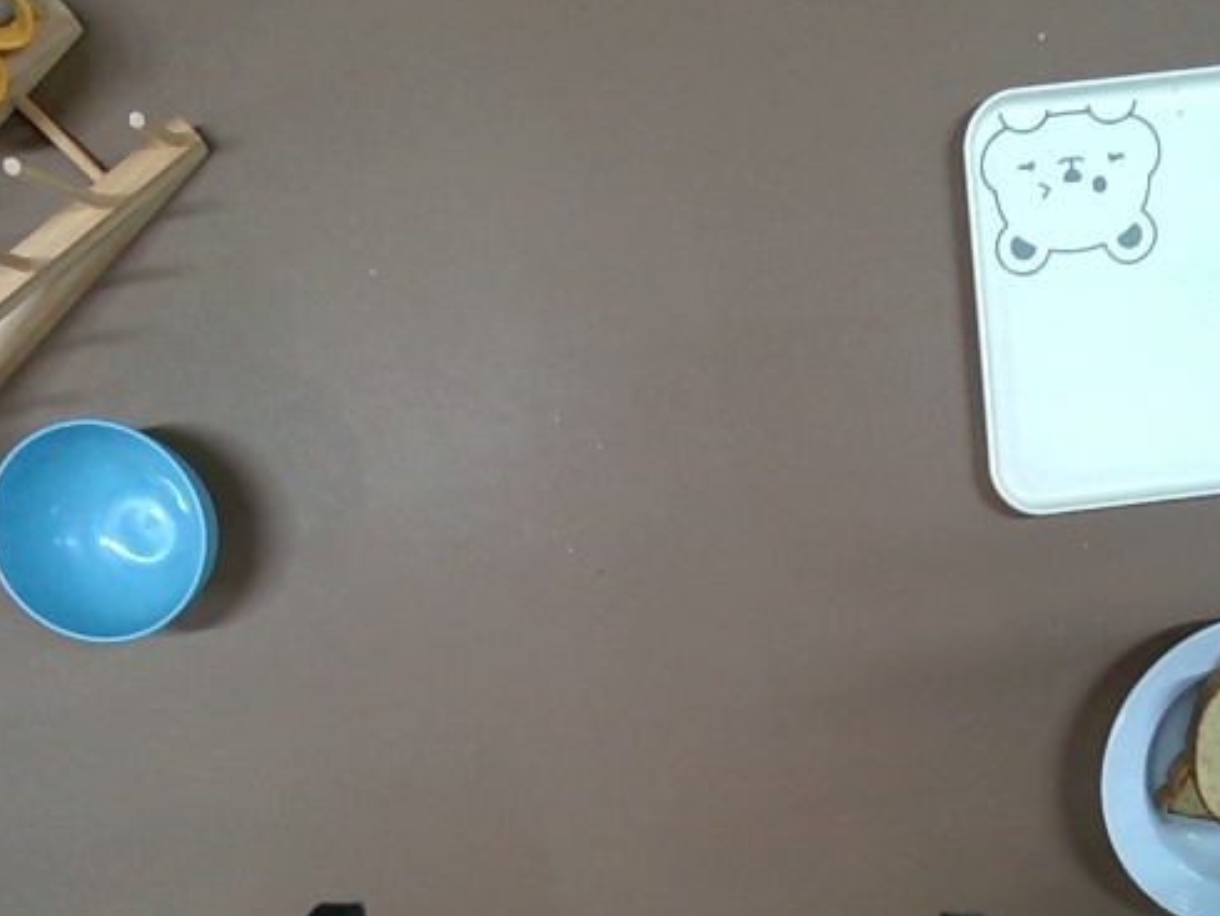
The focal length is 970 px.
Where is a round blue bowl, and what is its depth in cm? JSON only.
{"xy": [96, 520], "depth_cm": 62.4}
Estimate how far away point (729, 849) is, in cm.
67.1
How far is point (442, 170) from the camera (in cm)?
61.3
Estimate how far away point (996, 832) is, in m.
0.672
